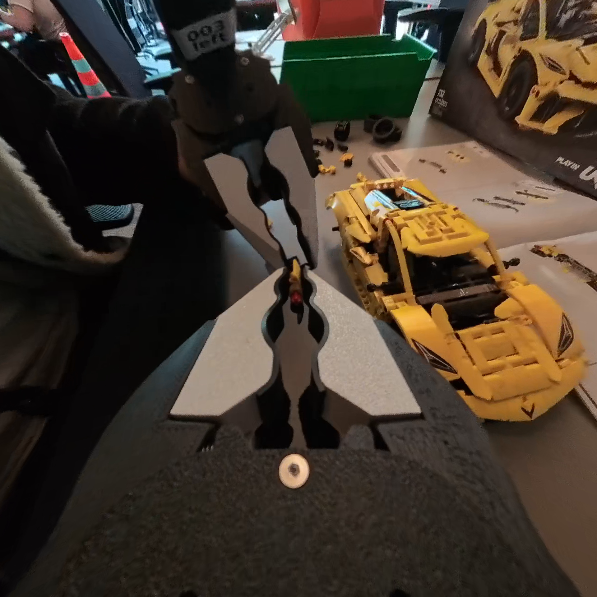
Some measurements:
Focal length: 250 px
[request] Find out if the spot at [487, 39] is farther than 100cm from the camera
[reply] No
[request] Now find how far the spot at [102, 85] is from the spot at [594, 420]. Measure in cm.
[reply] 256.6cm
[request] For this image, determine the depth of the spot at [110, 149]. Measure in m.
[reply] 0.266m
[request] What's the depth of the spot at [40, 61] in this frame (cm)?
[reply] 213.2cm
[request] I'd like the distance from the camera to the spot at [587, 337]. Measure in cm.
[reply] 20.8cm
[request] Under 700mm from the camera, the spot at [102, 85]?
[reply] No
